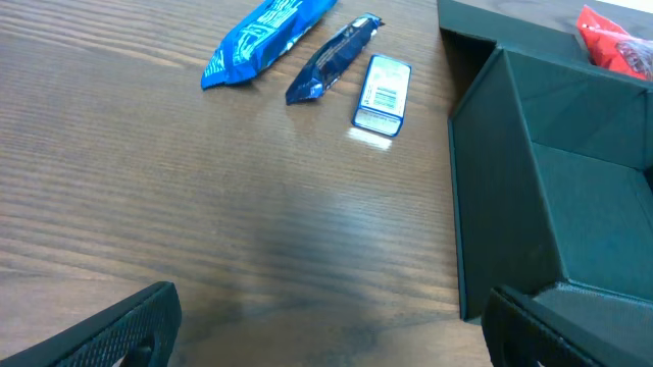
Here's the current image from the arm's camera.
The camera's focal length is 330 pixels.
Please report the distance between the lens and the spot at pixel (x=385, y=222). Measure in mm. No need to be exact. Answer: Maybe 234 mm.
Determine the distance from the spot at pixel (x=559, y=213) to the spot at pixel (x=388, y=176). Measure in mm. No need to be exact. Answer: I get 142 mm.
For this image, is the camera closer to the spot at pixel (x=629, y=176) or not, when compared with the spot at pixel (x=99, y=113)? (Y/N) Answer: N
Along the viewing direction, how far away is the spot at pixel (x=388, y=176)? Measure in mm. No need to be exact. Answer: Roughly 257 mm.
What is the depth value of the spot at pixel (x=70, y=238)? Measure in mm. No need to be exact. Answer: The depth is 189 mm.
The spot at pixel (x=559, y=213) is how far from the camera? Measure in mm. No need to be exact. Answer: That's 263 mm.
